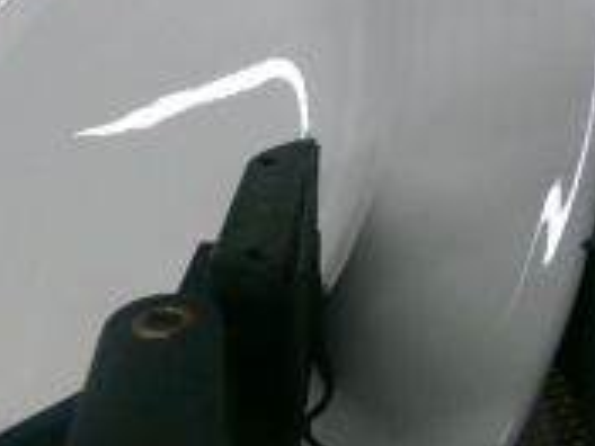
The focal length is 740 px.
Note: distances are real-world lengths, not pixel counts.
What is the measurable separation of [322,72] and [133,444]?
3.17 inches

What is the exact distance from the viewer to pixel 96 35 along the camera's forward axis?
0.166 metres

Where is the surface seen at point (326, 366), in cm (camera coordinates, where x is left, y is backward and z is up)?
(-0.3, -8.4, -1.6)

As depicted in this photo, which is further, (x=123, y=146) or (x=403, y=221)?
(x=123, y=146)

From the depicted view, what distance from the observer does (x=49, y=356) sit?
14.7 cm

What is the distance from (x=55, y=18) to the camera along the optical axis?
17.2 centimetres

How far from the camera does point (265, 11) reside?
5.49 inches

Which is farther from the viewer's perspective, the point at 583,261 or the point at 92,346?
the point at 92,346

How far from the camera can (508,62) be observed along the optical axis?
82 mm

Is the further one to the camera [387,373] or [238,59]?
[238,59]

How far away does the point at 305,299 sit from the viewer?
0.078 metres

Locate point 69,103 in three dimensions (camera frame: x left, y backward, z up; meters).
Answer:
(0.050, -0.166, 0.027)

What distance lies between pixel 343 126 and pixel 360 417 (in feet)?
0.163

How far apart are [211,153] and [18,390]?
57mm

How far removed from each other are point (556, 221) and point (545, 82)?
16mm

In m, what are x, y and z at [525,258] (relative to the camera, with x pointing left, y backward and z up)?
(-0.024, -0.077, -0.004)

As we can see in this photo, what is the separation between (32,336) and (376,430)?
9.3 centimetres

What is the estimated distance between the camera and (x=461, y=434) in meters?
0.076

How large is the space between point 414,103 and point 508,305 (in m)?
0.027

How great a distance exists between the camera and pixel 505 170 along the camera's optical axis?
80mm

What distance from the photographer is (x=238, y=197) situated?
8.5 centimetres
